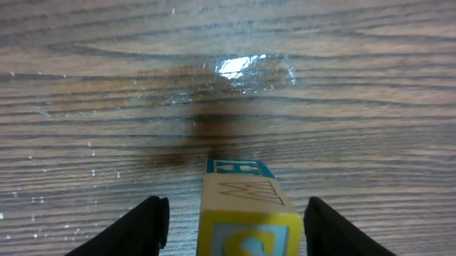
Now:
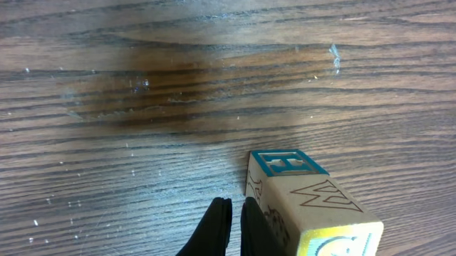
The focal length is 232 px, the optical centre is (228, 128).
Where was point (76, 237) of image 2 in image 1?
[35, 236]
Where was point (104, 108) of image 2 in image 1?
[71, 108]
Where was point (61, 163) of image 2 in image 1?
[30, 157]
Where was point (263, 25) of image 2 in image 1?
[215, 38]
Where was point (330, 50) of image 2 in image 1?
[284, 60]
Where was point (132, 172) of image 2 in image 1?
[93, 172]
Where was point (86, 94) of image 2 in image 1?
[57, 95]
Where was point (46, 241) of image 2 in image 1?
[8, 237]
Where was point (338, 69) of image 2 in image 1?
[294, 79]
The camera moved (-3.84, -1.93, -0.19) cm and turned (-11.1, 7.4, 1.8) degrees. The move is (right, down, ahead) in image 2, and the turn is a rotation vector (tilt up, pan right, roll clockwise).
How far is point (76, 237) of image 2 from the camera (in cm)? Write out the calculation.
In image 1: (35, 236)
Lens distortion: small
With the camera's turn undone = (35, 236) rotated by (11.1, -7.4, -1.8) degrees = (-1, 201)
Disparity in x = -1 − 76 = -77 px
Pixels from centre = -1 − 228 = -229 px
Depth = (focal length × move right − pixels from centre × move ahead) / disparity = (232 × (-3.84) − (-229) × (-0.19)) / (-77) = (-890.88 − 43.51) / (-77) = -934.39 / (-77) = 12.1 cm
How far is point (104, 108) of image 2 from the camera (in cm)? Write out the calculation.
In image 1: (71, 108)
Lens distortion: small
With the camera's turn undone = (71, 108) rotated by (11.1, -7.4, -1.8) degrees = (14, 63)
Disparity in x = 14 − 104 = -90 px
Pixels from centre = 14 − 228 = -214 px
Depth = (focal length × move right − pixels from centre × move ahead) / disparity = (232 × (-3.84) − (-214) × (-0.19)) / (-90) = (-890.88 − 40.66) / (-90) = -931.54 / (-90) = 10.4 cm
